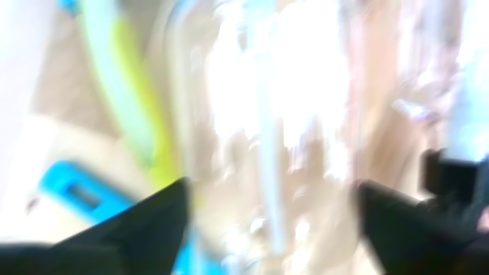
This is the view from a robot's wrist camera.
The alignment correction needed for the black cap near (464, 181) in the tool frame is 8.6 centimeters to the right and 0.0 centimeters up.
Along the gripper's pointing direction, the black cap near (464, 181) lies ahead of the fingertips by 0.6 centimeters.
